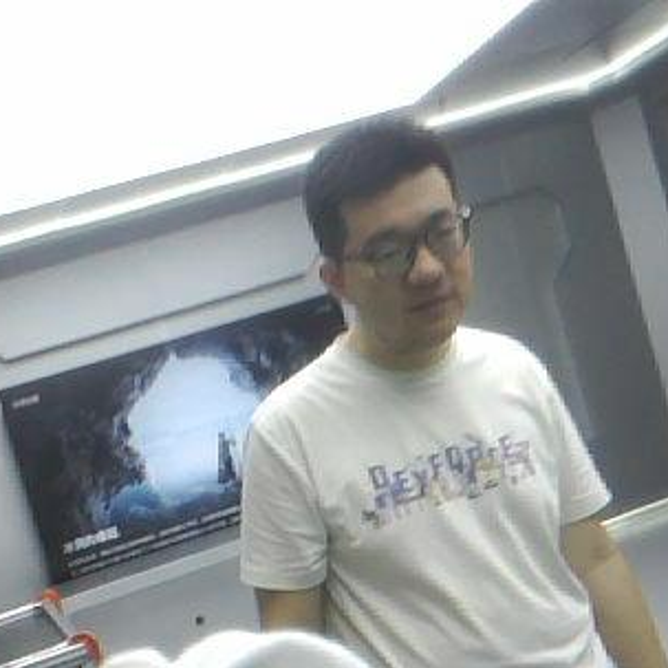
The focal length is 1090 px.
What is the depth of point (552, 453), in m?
1.166
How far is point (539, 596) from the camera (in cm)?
113.2
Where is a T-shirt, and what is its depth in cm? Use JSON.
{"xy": [415, 494], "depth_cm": 110.1}
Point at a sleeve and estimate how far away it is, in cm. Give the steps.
Position in the image: (283, 528)
Edge pixels: (284, 446), (284, 589)
Size in the image = 589 − 446 = 143 px
Actual size ≈ 15.2 cm
Distance from the camera = focal length × actual size / size in the image = 1090 × 15.2 / 143 = 115.9 cm
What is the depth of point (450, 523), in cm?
110.3
